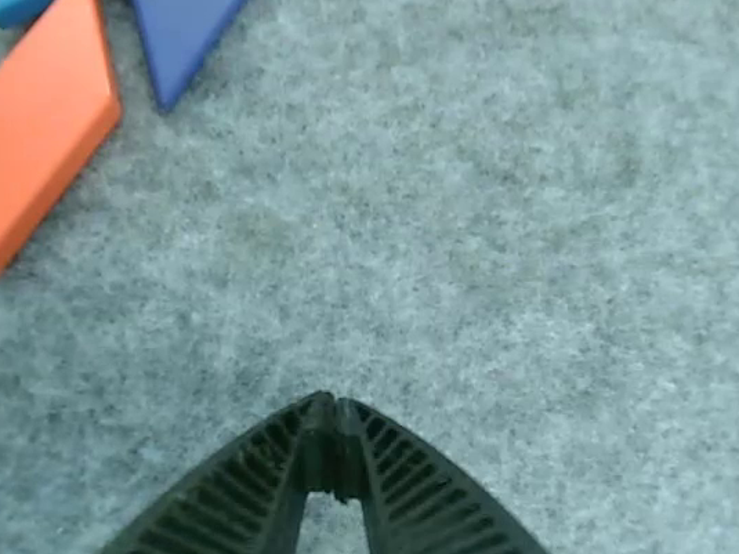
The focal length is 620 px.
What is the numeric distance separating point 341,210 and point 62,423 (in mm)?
76

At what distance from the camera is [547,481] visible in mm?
137

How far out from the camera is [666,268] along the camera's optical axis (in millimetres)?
149

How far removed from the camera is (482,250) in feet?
0.48

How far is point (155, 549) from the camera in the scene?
0.08 m

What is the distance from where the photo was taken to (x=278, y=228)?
14.5 cm

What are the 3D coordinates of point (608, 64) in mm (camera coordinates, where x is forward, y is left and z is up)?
(161, -61, 54)

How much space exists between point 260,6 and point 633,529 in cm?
15.1

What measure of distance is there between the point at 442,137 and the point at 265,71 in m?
0.05

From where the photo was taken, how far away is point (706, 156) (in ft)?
0.51

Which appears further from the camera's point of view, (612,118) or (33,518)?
(612,118)

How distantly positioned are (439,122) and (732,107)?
7.6 centimetres

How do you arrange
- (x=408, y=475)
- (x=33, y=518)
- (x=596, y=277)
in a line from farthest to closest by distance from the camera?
(x=596, y=277)
(x=33, y=518)
(x=408, y=475)

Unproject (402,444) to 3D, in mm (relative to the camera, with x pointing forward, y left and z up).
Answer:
(108, -6, -29)

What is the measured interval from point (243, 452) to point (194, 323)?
44 mm

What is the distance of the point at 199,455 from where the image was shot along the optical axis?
0.435 ft

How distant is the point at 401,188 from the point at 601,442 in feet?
0.24

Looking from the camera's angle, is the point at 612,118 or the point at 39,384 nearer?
the point at 39,384

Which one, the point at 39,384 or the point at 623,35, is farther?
the point at 623,35

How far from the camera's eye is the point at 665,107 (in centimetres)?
15.9

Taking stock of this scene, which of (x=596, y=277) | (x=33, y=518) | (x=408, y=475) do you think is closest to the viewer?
(x=408, y=475)

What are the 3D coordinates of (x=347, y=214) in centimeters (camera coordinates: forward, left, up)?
(14.7, 0.5, 1.5)

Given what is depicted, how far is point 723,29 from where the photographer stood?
16.5 cm
